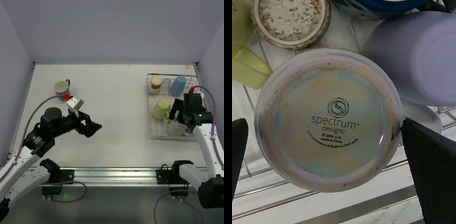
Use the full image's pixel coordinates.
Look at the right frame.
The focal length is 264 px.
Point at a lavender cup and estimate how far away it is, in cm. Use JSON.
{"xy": [433, 58], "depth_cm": 15.2}
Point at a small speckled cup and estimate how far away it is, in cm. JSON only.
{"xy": [291, 6], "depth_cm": 21.2}
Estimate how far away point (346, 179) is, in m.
0.15
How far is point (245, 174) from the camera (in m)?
0.30
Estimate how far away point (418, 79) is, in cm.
15.5
